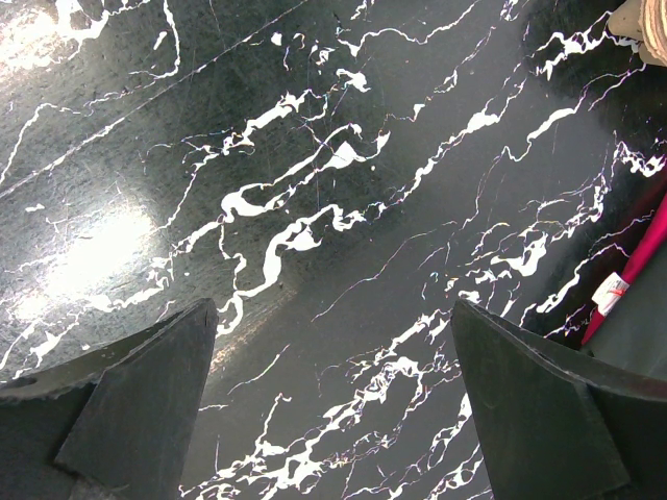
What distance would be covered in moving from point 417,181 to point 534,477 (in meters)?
0.229

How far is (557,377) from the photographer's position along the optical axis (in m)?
0.078

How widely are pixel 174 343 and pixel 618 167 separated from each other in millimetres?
391

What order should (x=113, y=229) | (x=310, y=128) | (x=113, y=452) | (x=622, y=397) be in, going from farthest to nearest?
(x=310, y=128)
(x=113, y=229)
(x=113, y=452)
(x=622, y=397)

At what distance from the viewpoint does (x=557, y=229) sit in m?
0.347

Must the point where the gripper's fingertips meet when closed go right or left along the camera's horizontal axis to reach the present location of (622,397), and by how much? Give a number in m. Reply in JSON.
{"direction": "right", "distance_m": 0.045}

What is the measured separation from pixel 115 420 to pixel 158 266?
18.2 cm

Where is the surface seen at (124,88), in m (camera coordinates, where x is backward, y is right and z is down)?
(-0.222, -0.117, -0.091)

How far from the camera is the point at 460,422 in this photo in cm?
36.4

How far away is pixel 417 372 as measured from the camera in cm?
33.4

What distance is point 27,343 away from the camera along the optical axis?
0.774 feet

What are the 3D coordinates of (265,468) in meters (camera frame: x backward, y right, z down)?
(-0.309, -0.055, 0.163)

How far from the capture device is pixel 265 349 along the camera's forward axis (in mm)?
286

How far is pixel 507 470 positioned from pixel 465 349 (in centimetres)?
3.9

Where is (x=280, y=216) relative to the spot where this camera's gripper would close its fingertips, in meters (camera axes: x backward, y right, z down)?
(-0.118, -0.035, -0.044)

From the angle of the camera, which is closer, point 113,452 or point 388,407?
point 113,452

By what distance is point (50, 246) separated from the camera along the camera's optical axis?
228 mm

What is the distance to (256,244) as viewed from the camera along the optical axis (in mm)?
266

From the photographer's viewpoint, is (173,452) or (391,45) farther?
(391,45)

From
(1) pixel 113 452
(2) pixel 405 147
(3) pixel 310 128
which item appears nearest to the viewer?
(1) pixel 113 452

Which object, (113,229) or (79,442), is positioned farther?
(113,229)

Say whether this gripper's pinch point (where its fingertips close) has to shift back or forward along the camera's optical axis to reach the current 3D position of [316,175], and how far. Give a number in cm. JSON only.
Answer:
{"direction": "forward", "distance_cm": 11.9}

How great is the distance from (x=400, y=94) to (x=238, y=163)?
11.8cm

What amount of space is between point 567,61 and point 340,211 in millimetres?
214

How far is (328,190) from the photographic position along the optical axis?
27.3 cm

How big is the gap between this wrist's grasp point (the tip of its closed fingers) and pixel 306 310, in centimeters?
14.3

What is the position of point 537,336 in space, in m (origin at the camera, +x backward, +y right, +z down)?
(-0.104, 0.051, 0.021)
